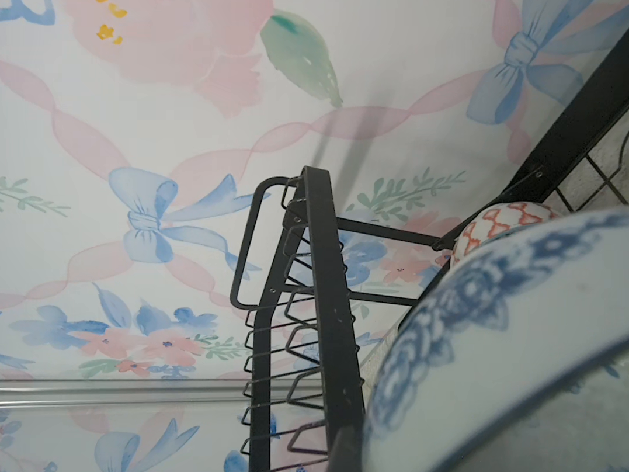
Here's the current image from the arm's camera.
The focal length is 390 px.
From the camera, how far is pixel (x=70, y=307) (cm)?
57.2 centimetres.
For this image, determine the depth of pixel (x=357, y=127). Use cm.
37.6 centimetres.
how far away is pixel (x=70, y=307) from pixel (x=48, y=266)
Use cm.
8.4 centimetres.
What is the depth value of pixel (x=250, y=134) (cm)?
38.1 centimetres.
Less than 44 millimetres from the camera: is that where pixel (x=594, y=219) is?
No.
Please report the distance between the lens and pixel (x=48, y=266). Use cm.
50.9 centimetres.
